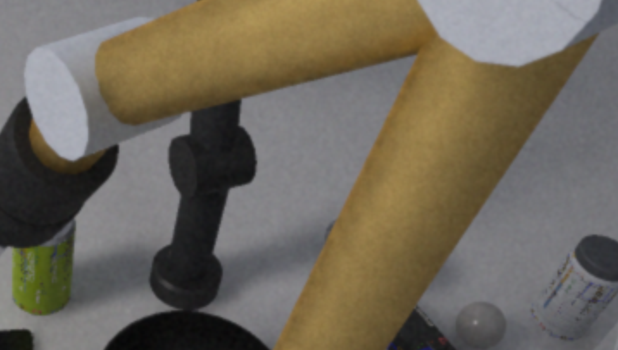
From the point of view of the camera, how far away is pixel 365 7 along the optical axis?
0.275m

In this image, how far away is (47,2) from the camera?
1.368 m

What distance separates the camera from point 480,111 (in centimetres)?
26.6

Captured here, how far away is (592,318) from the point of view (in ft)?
3.440

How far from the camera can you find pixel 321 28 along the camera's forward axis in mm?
289
